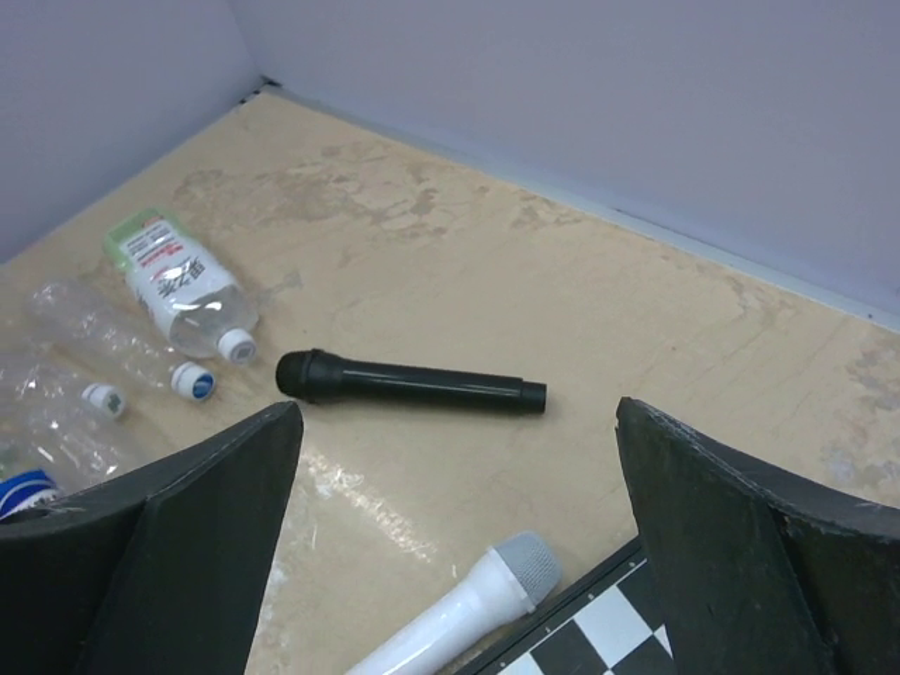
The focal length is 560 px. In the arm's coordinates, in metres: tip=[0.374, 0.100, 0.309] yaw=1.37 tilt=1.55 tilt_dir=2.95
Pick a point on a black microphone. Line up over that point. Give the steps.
Black microphone: at (314, 376)
Going straight down, the gripper lands at: (516, 630)
Error right in the image ≈ -0.158 m
Error up in the image ≈ 0.193 m
Image right, in the arm's axes = (cos(yaw), sin(yaw)) = (cos(1.37), sin(1.37)) = (0.199, 0.980)
Image up, in the arm's axes = (-sin(yaw), cos(yaw)) = (-0.980, 0.199)
Move = error right × image right + error up × image up = -0.158 × (0.199, 0.980) + 0.193 × (-0.980, 0.199) = (-0.221, -0.116) m
Goal = tip + move = (0.374, 0.100) + (-0.221, -0.116) = (0.153, -0.016) m
Distance to move = √((-0.221)² + (-0.116)²) = 0.250 m
Lined up before moving (within 0.02 m)? 0.250 ≥ 0.02, so no
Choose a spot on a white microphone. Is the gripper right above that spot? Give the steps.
White microphone: at (516, 573)
Going straight down, the gripper lands at: (516, 630)
Error right in the image ≈ 0.003 m
Error up in the image ≈ 0.029 m
Image right, in the arm's axes = (cos(yaw), sin(yaw)) = (cos(1.37), sin(1.37)) = (0.199, 0.980)
Image up, in the arm's axes = (-sin(yaw), cos(yaw)) = (-0.980, 0.199)
Move = error right × image right + error up × image up = 0.003 × (0.199, 0.980) + 0.029 × (-0.980, 0.199) = (-0.028, 0.009) m
Goal = tip + move = (0.374, 0.100) + (-0.028, 0.009) = (0.346, 0.109) m
Distance to move = √((-0.028)² + 0.009²) = 0.029 m
Lined up (within 0.02 m)? 0.029 ≥ 0.02, so no
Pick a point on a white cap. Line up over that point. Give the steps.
White cap: at (191, 380)
Going straight down, the gripper lands at: (516, 630)
Error right in the image ≈ -0.279 m
Error up in the image ≈ 0.207 m
Image right, in the arm's axes = (cos(yaw), sin(yaw)) = (cos(1.37), sin(1.37)) = (0.199, 0.980)
Image up, in the arm's axes = (-sin(yaw), cos(yaw)) = (-0.980, 0.199)
Move = error right × image right + error up × image up = -0.279 × (0.199, 0.980) + 0.207 × (-0.980, 0.199) = (-0.258, -0.232) m
Goal = tip + move = (0.374, 0.100) + (-0.258, -0.232) = (0.116, -0.132) m
Distance to move = √((-0.258)² + (-0.232)²) = 0.347 m
Lined up before moving (within 0.02 m)? 0.347 ≥ 0.02, so no
